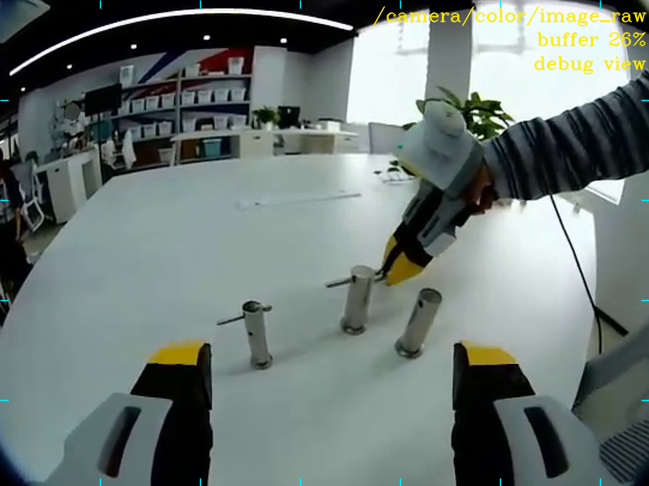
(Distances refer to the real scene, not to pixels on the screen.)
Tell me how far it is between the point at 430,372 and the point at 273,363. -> 13.2 cm
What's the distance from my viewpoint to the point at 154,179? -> 68.1 cm
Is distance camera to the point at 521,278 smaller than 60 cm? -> Yes
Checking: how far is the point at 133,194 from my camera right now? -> 54.1 cm
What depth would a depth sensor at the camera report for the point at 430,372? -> 18.3 cm
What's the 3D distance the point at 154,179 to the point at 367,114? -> 362.3 cm
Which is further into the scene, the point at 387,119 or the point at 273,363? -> The point at 387,119
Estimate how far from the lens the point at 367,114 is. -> 357.2 cm
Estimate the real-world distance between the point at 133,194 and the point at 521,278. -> 89.2 cm
